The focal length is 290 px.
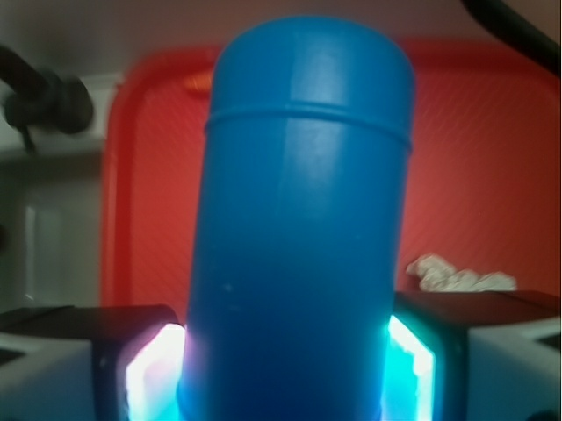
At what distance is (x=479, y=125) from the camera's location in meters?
0.222

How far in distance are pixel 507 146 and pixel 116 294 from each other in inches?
12.71

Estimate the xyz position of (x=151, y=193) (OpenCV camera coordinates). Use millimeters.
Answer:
(-90, -17, 225)

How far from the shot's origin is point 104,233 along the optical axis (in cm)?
20.5

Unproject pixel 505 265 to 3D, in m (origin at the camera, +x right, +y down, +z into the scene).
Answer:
(0.182, 0.039, 0.208)

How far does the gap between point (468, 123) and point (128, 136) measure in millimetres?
271

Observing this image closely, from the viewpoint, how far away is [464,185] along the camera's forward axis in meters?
0.217

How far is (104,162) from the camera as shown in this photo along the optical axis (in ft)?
0.695

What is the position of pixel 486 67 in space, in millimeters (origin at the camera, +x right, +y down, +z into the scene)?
(186, -125, 226)

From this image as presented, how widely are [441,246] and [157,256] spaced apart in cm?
21.4

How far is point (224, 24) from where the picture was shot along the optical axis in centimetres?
21.5

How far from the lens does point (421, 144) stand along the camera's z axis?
222mm

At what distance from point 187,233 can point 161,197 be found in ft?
0.116

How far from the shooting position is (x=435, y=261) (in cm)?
18.8

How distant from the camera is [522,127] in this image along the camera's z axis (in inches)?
8.66

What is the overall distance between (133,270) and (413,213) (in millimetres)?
217

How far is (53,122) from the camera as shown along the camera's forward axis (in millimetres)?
220
